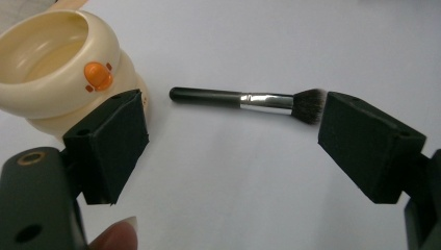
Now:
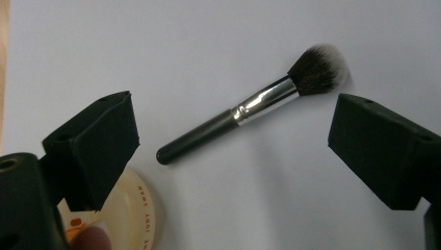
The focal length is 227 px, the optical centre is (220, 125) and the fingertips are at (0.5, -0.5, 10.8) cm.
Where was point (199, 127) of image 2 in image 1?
[212, 90]
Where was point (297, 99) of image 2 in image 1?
[288, 116]
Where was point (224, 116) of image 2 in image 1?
[234, 93]
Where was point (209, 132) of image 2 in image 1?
[218, 97]
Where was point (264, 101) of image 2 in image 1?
[267, 102]
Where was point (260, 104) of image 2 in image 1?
[263, 102]
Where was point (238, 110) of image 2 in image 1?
[246, 96]
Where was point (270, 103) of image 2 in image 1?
[270, 106]
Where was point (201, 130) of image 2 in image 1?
[212, 92]
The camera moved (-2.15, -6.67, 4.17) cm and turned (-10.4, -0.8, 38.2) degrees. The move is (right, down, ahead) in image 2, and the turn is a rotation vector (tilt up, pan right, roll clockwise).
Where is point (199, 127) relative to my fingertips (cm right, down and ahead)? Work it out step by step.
In image 1: (212, 90)
Lens distortion: small
Corrected for the turn = (212, 90) rotated by (10.4, 0.8, -38.2) degrees = (180, 61)
Shift in y = 61 - 127 = -66 px
Pixels from centre = 61 - 125 = -64 px
Depth = (focal length · move down - pixels from centre · move ahead) / shift = (227 · (-6.67) - (-64) · 4.17) / (-66) = (-1514.09 - (-266.88)) / (-66) = -1247.21 / (-66) = 18.9 cm
Right of the camera = (x - centre x) · depth / focal length = (199 - 220) · 18.9 / 227 = -1.7 cm
Down from the camera = (y - centre y) · depth / focal length = (127 - 125) · 18.9 / 227 = 0.2 cm
Offset = (right, down, depth) - fingertips = (-1.7, 0.2, 18.9) - (0.5, -0.5, 10.8) = (-2.2, 0.7, 8.1) cm
Between the fingers? no
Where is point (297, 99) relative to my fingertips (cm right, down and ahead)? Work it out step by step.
In image 1: (288, 116)
Lens distortion: small
Corrected for the turn = (288, 116) rotated by (10.4, 0.8, -38.2) degrees = (259, 33)
Shift in y = 33 - 99 = -66 px
Pixels from centre = 33 - 125 = -92 px
Depth = (focal length · move down - pixels from centre · move ahead) / shift = (227 · (-6.67) - (-92) · 4.17) / (-66) = (-1514.09 - (-383.64)) / (-66) = -1130.45 / (-66) = 17.1 cm
Right of the camera = (x - centre x) · depth / focal length = (297 - 220) · 17.1 / 227 = 5.8 cm
Down from the camera = (y - centre y) · depth / focal length = (99 - 125) · 17.1 / 227 = -2.0 cm
Offset = (right, down, depth) - fingertips = (5.8, -2.0, 17.1) - (0.5, -0.5, 10.8) = (5.3, -1.5, 6.3) cm
Between the fingers? no
